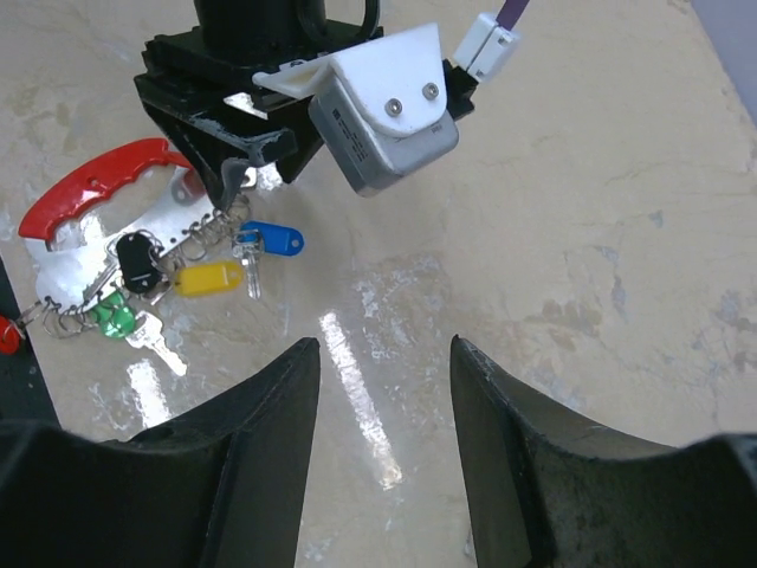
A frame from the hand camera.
- If someone wants the gripper to back off from the blue key at pixel (285, 241), which way, left or right, should they move it in the camera's view?
A. left
B. right
- B
- Would the yellow key at pixel (219, 277) appear on the right or left if this photo were shown mirrored?
A. left
B. right
- B
- Relative to the blue key at pixel (285, 241), which way, right or left in the camera view, is the gripper's sideways misalignment?
A. left
B. right
- B
